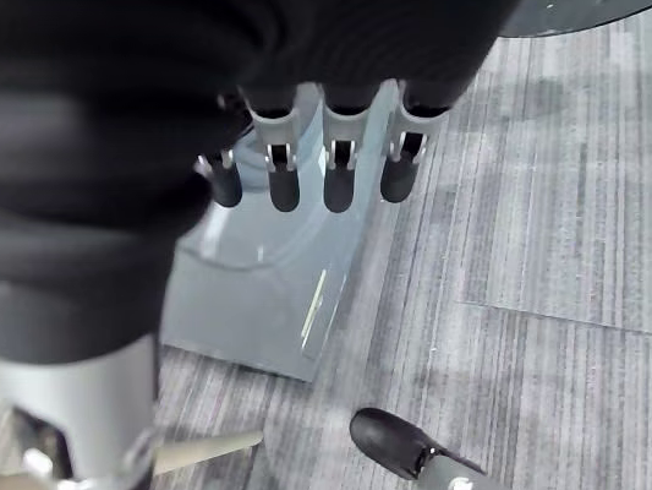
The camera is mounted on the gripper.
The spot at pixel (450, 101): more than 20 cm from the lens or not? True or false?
False

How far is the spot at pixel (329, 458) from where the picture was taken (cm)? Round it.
Depth: 53 cm.

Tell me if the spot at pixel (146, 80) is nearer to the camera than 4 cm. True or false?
False

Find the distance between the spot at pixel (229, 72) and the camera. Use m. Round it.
Roughly 0.06 m from the viewpoint.

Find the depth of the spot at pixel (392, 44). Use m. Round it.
It's roughly 0.07 m from the lens.

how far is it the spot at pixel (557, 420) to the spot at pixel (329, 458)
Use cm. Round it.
Around 31 cm.

